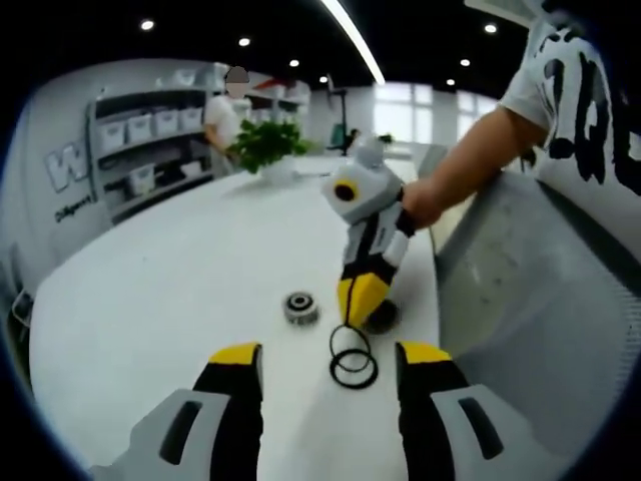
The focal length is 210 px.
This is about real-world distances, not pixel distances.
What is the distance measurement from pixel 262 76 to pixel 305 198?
3.968 metres

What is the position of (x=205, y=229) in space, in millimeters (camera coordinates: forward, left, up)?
(495, 316, 45)

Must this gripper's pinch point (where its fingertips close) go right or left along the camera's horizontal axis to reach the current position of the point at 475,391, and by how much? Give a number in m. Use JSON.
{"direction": "right", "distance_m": 0.050}

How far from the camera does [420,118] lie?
3702mm

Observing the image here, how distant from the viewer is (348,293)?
200 millimetres

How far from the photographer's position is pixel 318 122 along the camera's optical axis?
4216 millimetres

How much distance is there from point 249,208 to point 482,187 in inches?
23.50

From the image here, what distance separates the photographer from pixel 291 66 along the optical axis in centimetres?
342.3

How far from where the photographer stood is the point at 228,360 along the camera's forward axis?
84mm

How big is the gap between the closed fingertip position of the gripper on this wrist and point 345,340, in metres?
0.106

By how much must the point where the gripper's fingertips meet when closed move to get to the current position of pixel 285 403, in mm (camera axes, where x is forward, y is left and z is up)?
(32, 39, -78)

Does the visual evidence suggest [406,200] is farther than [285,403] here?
Yes

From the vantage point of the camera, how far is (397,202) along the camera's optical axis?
0.222m

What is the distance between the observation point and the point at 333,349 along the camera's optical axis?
20.1cm

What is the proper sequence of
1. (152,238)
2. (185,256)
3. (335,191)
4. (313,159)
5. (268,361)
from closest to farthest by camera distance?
1. (268,361)
2. (335,191)
3. (185,256)
4. (152,238)
5. (313,159)

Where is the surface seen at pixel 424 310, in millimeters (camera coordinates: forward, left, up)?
(241, -123, -79)

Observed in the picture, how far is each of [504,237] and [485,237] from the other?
0.127 feet

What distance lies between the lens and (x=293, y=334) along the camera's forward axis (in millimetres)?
221

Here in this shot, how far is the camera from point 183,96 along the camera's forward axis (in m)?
1.552

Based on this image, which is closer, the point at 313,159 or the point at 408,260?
the point at 408,260

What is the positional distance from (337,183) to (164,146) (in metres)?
2.781

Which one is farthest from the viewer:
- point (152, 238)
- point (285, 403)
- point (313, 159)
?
point (313, 159)

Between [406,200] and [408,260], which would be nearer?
[406,200]

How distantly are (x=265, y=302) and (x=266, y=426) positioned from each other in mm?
164

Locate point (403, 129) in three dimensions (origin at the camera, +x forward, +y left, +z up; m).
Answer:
(3.947, -1.678, 2.570)

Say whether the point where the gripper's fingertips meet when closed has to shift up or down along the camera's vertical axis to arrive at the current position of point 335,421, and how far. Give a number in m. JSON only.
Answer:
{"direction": "down", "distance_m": 0.085}

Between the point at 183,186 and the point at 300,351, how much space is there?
272.6 centimetres
